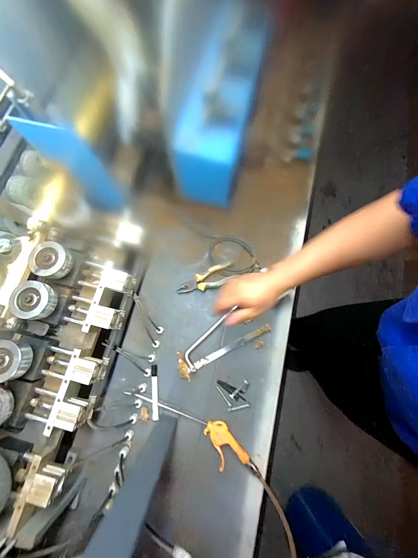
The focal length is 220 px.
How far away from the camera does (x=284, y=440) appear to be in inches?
43.86

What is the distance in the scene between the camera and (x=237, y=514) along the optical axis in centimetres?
56.7

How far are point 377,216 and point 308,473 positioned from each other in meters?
1.237

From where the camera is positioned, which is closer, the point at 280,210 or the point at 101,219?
the point at 101,219

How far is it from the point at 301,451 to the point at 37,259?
4.466ft

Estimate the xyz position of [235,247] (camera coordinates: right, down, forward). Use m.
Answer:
(0.085, -0.101, 0.709)

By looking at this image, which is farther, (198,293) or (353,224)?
(198,293)

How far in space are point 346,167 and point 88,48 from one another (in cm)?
109.3

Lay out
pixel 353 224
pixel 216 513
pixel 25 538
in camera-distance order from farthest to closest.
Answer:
pixel 216 513
pixel 25 538
pixel 353 224

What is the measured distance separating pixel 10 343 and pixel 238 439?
571mm

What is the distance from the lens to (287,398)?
48.27 inches

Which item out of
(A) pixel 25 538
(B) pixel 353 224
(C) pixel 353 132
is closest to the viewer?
(B) pixel 353 224

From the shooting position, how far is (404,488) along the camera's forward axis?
0.860 m

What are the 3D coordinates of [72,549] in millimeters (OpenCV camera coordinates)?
(-268, 530, 430)

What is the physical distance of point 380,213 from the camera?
0.328 meters

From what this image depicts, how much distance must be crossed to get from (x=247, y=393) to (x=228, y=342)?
150 millimetres

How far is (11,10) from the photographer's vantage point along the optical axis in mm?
367

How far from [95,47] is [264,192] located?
623mm

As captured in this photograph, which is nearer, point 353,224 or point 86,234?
point 353,224

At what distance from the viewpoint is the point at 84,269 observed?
52.3cm

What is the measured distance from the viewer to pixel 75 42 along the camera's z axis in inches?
16.38

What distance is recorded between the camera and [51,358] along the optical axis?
18.64 inches

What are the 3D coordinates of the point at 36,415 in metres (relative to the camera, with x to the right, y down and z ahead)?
(-0.359, 0.282, 0.454)
